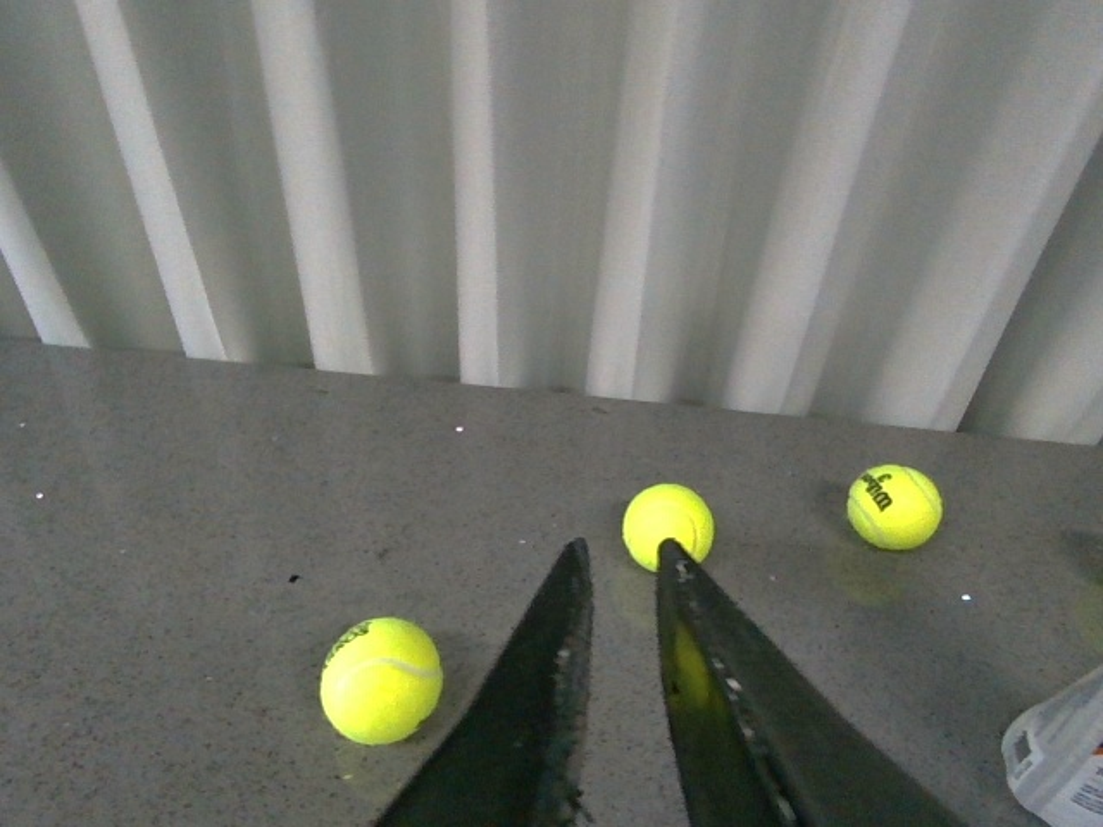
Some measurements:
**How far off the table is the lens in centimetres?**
38.0 centimetres.

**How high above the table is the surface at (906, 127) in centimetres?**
29.2 centimetres.

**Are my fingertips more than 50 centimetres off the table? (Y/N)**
N.

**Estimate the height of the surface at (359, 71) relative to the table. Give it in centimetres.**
29.8 centimetres.

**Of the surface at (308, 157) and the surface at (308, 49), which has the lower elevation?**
The surface at (308, 157).

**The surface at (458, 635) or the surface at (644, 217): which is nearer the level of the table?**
The surface at (458, 635).

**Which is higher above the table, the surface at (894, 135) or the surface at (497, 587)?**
The surface at (894, 135).

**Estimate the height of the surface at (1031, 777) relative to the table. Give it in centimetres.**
2.5 centimetres.

